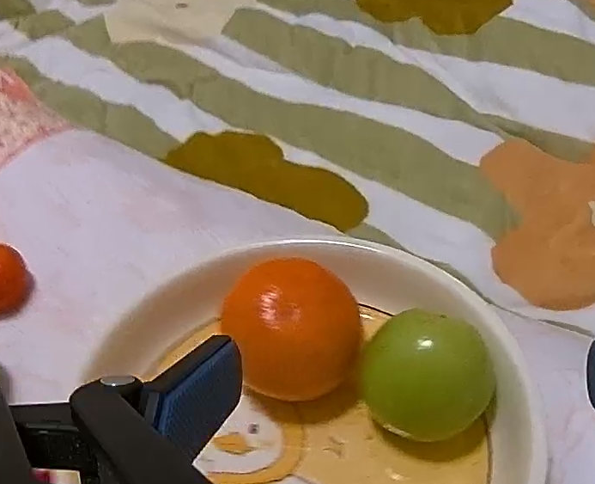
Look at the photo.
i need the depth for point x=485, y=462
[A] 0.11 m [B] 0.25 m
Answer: [B]
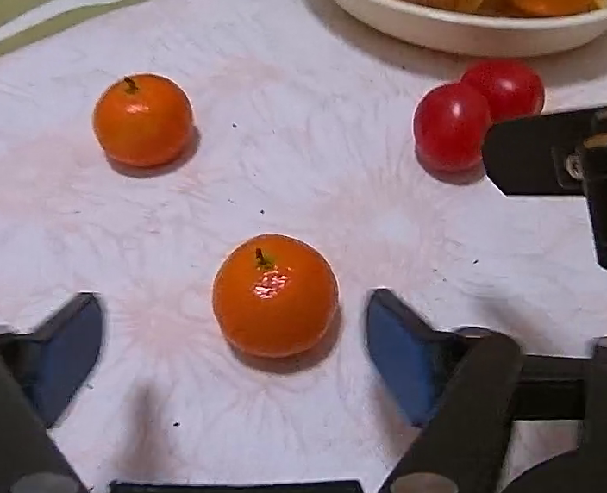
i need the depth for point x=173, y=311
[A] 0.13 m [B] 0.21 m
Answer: [B]
